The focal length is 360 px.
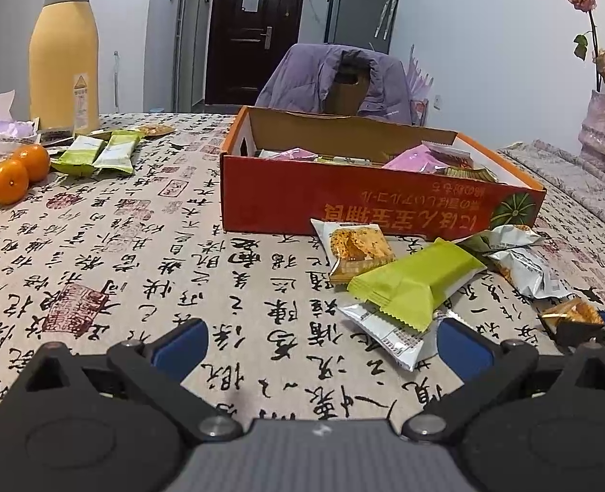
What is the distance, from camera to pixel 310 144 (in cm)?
49.7

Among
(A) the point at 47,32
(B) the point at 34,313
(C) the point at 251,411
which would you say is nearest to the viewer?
(C) the point at 251,411

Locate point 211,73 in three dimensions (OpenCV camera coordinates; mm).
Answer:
(-1230, -2263, 4270)

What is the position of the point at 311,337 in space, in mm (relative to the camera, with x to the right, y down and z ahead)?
(5, 56, 216)

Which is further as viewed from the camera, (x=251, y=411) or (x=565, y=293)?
(x=565, y=293)

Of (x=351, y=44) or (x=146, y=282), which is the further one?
(x=351, y=44)

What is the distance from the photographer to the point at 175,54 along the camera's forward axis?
3032 millimetres

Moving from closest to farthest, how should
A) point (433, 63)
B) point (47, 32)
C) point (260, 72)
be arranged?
point (47, 32), point (433, 63), point (260, 72)

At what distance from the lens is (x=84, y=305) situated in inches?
8.13

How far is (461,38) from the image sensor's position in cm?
154.8

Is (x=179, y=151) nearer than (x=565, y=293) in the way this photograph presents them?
No

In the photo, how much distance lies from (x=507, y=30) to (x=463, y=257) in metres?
1.467

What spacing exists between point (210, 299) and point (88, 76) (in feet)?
1.683

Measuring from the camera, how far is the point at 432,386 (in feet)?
0.614

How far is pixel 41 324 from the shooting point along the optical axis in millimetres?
185

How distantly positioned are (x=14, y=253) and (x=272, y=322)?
9.42 inches

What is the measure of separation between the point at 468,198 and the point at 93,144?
1.566ft

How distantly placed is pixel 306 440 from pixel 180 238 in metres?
0.263

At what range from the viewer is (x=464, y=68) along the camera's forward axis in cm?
153.5

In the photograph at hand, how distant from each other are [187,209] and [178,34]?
3.630 meters

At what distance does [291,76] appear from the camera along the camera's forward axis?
1187 millimetres

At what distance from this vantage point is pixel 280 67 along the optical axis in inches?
47.61

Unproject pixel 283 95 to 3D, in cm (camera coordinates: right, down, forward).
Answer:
(-7.3, -53.1, 120.0)
